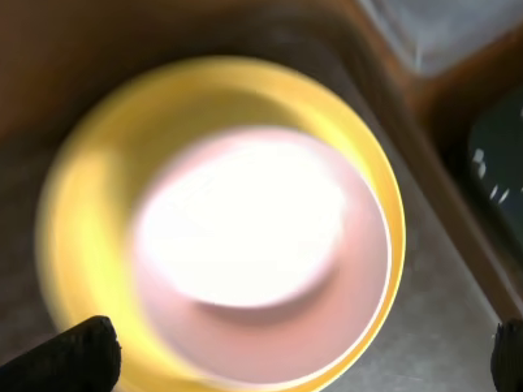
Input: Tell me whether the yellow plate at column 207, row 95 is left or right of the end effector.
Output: left
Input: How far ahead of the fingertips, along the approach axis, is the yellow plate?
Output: approximately 6.7 inches
